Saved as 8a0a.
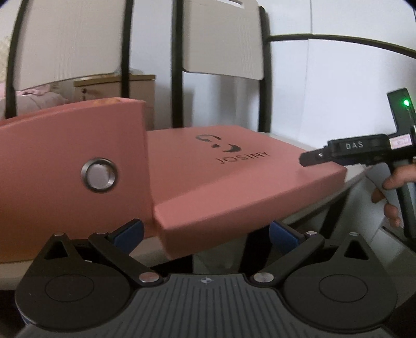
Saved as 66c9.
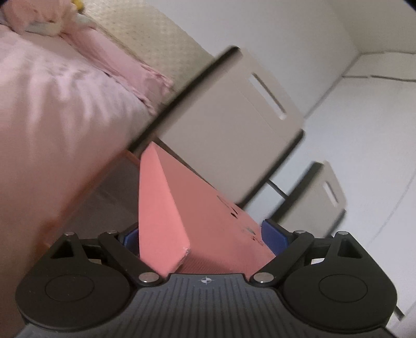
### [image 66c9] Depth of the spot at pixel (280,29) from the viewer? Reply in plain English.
The distance between the lens and the spot at pixel (280,29) is 1162 millimeters.

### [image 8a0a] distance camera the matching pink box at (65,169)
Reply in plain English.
The distance from the camera to the matching pink box at (65,169) is 107 millimeters.

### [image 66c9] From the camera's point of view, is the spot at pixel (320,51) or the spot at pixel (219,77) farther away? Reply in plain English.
Of the two, the spot at pixel (219,77) and the spot at pixel (320,51), the farther is the spot at pixel (320,51).

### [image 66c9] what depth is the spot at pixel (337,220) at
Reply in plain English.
The photo places the spot at pixel (337,220) at a depth of 692 millimeters.

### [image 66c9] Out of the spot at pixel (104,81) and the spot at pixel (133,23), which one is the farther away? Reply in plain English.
Looking at the spot at pixel (104,81) and the spot at pixel (133,23), the one further back is the spot at pixel (133,23).

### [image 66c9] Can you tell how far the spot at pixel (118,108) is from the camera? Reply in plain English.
Relative to the camera, the spot at pixel (118,108) sits at a depth of 362 millimeters.

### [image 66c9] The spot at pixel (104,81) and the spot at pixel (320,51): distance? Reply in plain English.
The distance from the spot at pixel (104,81) to the spot at pixel (320,51) is 1792 millimeters.

